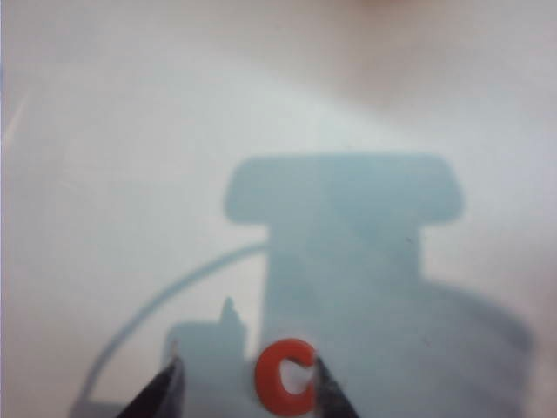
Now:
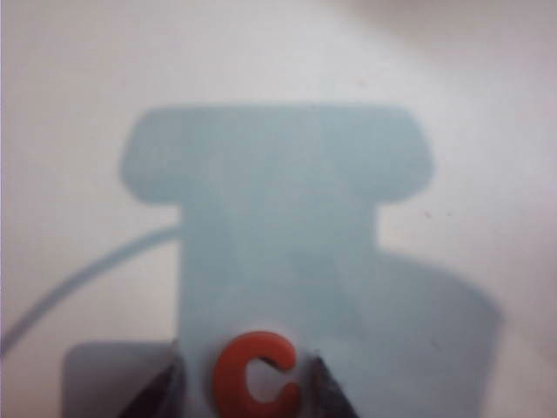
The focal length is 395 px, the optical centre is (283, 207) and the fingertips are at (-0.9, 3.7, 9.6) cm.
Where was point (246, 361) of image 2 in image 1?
[279, 361]
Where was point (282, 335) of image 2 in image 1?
[306, 341]
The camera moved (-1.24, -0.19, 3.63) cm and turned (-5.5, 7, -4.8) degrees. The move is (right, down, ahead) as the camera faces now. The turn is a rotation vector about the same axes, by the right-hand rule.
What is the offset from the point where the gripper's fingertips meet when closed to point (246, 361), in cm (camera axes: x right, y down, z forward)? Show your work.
Same point in image 1: (279, 361)
Lens distortion: small
Without the rotation = (279, 361) rotated by (5.5, -7, 4.8) degrees = (220, 317)
Parallax in y = 317 - 361 = -44 px
Pixels from centre = 317 - 207 = 110 px
Depth = (focal length * move down - pixels from centre * move ahead) / parallax = (395 * (-0.19) - 110 * 3.63) / (-44) = (-75.05 - 399.3) / (-44) = -474.35 / (-44) = 10.8 cm
Right of the camera = (x - centre x) * depth / focal length = (246 - 283) * 10.8 / 395 = -1.0 cm
Down from the camera = (y - centre y) * depth / focal length = (361 - 207) * 10.8 / 395 = 4.2 cm
Offset = (right, down, depth) - fingertips = (-1.0, 4.2, 10.8) - (-0.9, 3.7, 9.6) = (-0.1, 0.5, 1.2) cm
If I closed now, would that point be between the fingertips? maybe
